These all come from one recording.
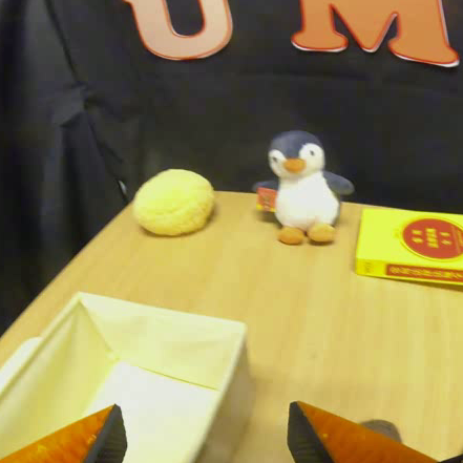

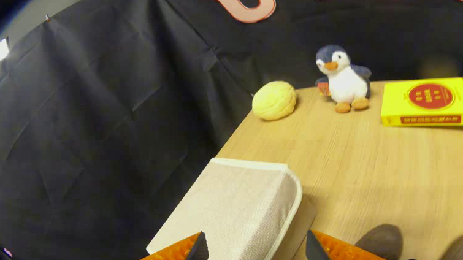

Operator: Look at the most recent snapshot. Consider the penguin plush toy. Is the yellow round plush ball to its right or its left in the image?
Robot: left
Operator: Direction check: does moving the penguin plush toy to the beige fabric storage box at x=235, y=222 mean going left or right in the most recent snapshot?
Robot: left
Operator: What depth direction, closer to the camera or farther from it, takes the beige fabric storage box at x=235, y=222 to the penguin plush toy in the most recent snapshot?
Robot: farther
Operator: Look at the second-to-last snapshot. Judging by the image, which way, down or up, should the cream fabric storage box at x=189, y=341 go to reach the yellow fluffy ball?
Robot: up
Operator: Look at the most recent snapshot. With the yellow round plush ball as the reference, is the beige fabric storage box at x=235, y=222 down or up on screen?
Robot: down
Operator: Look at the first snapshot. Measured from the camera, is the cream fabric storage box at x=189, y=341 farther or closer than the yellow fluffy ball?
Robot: closer
